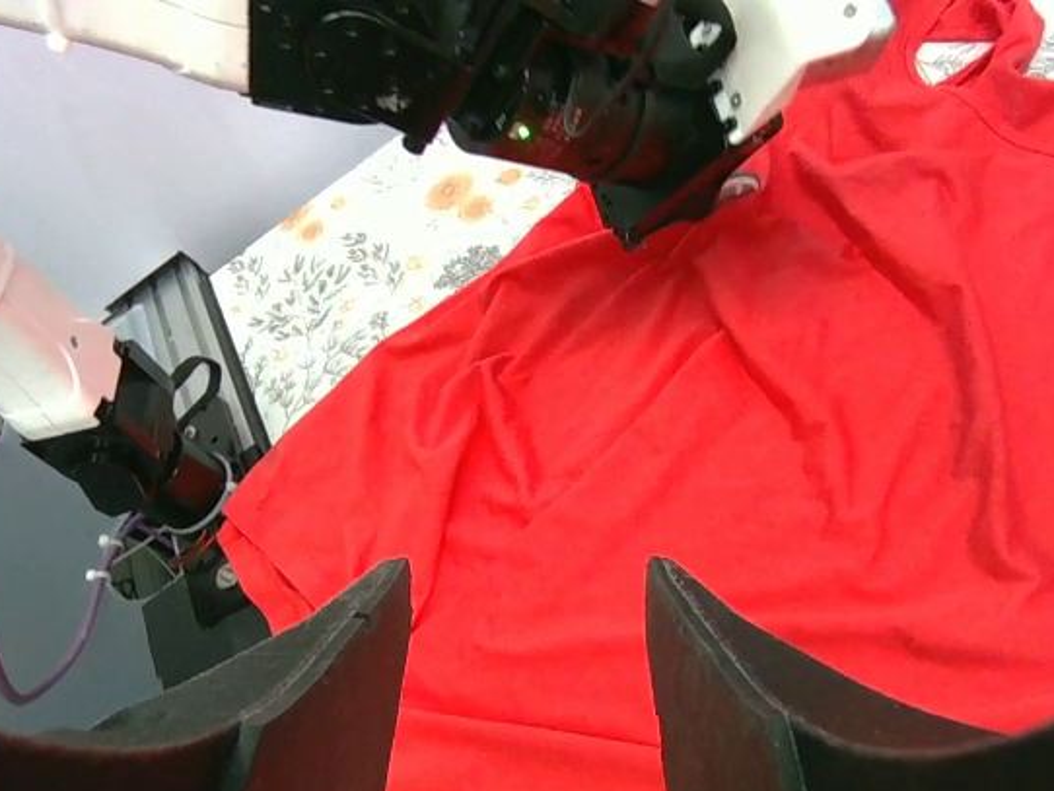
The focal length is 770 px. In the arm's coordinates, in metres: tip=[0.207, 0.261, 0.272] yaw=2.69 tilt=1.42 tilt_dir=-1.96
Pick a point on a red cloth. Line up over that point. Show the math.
Red cloth: at (858, 397)
Going straight down, the gripper lands at: (734, 777)
Offset right in the image: about 0.091 m
Offset up in the image: about 0.188 m
Image right, in the arm's axes = (cos(yaw), sin(yaw)) = (cos(2.69), sin(2.69)) = (-0.900, 0.436)
Image up, in the arm's axes = (-sin(yaw), cos(yaw)) = (-0.436, -0.900)
Move = offset right * image right + offset up * image up = 0.091 * (-0.900, 0.436) + 0.188 * (-0.436, -0.900) = (-0.164, -0.130) m
Goal = tip + move = (0.207, 0.261) + (-0.164, -0.130) = (0.043, 0.131) m
Distance to move = sqrt((-0.164)^2 + (-0.130)^2) = 0.209 m
Already lined up (within 0.02 m)? 0.209 >= 0.02, so no
